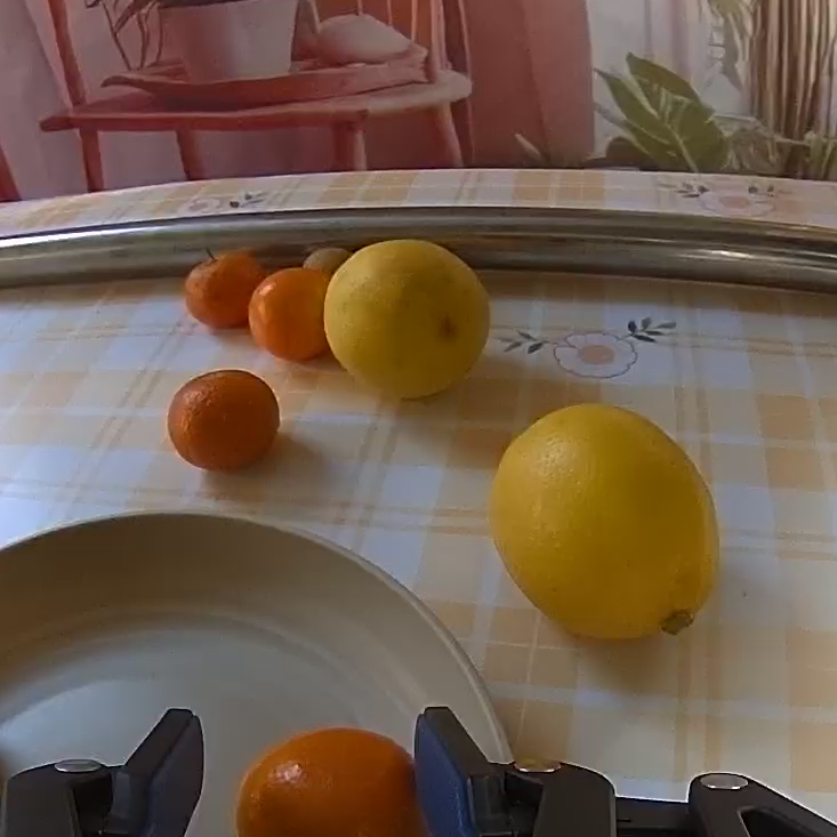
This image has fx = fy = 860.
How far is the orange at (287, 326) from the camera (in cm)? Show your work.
Real size ~ 3.5 cm
Opposite edges: (287, 359), (288, 268)
Apparent size = sqrt((288 - 287)**2 + (359 - 268)**2) = 91 px
Depth = focal length * real size / apparent size = 860 * 3.5 / 91 = 33.1 cm
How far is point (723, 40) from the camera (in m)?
0.551
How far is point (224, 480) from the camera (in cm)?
28.6
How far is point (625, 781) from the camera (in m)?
0.183
